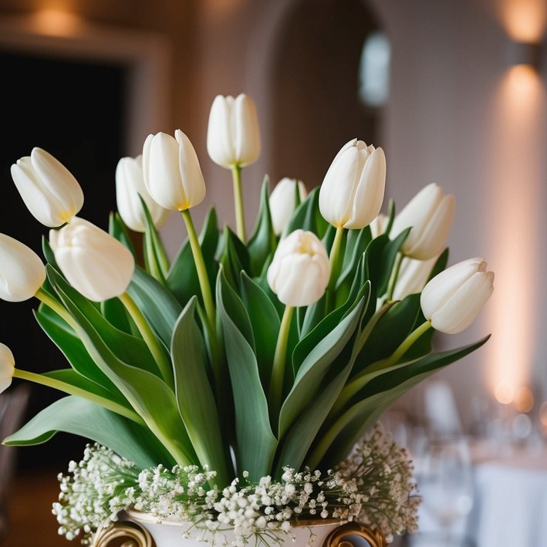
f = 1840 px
What depth would a depth sensor at the camera report for the baby's breath sprig at (243, 498)? Use a full sentence.
Answer: The estimated depth of the baby's breath sprig at (243, 498) from the camera is 1.33 m.
